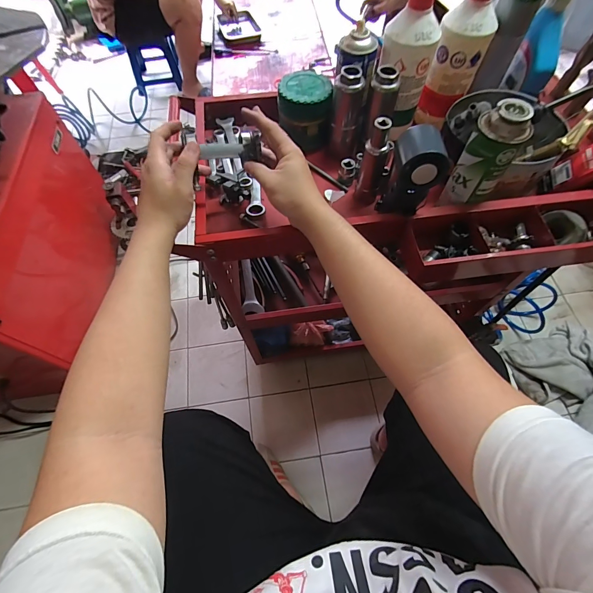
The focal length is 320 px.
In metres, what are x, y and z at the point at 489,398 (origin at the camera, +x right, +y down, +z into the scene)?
(0.165, 0.088, 0.277)

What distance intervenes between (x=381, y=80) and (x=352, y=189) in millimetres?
171

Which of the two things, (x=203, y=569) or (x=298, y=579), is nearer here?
(x=298, y=579)

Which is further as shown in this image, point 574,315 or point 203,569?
point 574,315

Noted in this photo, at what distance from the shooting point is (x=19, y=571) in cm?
19.7

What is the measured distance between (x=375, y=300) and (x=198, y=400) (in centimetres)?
88.6

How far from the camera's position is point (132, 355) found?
12.32 inches

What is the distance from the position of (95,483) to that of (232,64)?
2.118 m

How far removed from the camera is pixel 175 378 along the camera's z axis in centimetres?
110.0

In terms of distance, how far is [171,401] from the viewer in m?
1.058

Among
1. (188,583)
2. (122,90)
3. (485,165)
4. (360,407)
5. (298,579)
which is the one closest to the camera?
(298,579)

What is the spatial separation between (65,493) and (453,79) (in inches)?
30.24

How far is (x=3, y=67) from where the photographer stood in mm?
739

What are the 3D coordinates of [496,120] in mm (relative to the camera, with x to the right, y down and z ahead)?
(254, -223, 409)

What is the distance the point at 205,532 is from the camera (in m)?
0.432

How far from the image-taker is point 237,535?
17.39 inches

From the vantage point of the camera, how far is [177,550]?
0.407 metres

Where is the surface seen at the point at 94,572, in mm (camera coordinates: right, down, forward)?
(-124, 170, 198)

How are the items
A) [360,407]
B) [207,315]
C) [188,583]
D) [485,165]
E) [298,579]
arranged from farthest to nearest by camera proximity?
1. [207,315]
2. [360,407]
3. [485,165]
4. [188,583]
5. [298,579]

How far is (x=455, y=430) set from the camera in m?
0.284

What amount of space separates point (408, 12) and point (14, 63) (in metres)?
0.874

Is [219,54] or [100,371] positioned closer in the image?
[100,371]

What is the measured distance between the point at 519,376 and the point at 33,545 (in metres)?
1.278
